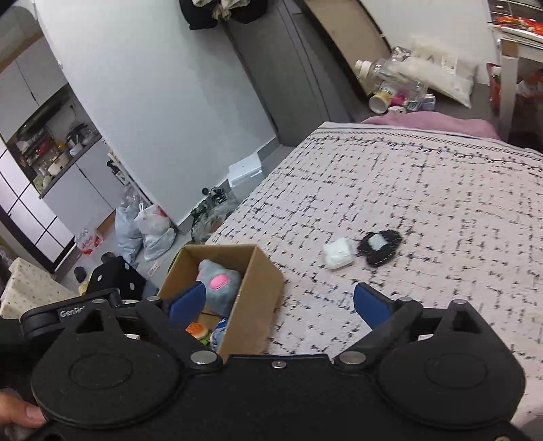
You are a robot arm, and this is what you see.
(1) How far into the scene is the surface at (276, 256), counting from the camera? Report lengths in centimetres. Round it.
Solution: It's about 42 cm away.
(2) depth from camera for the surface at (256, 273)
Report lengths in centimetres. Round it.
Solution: Approximately 31 cm.
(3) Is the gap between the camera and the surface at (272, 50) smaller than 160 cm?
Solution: yes
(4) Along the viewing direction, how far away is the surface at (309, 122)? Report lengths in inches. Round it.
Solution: Somewhere near 56 in.
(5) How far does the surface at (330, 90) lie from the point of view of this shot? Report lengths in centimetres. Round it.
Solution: Depth: 113 cm.
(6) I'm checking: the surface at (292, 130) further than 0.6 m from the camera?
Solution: yes
